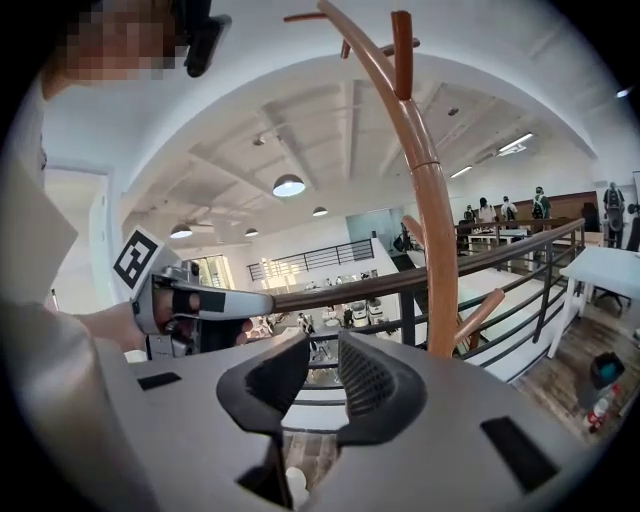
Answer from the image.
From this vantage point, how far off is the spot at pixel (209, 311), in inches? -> 4.7 inches
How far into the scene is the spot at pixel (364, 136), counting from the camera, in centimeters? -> 341.3 centimeters
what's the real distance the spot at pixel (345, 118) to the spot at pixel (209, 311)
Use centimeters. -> 413.5 centimeters
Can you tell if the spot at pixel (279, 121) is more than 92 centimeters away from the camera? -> yes
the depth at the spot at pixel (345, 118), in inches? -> 105.8 inches
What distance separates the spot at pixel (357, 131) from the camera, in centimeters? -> 320.0 centimeters
